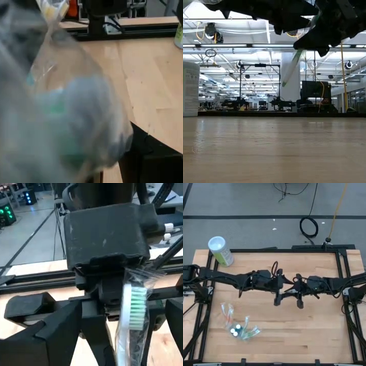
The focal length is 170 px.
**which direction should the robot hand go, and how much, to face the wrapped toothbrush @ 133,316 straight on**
right: 6mm, down: 6mm

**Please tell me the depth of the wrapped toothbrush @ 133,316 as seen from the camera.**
108mm

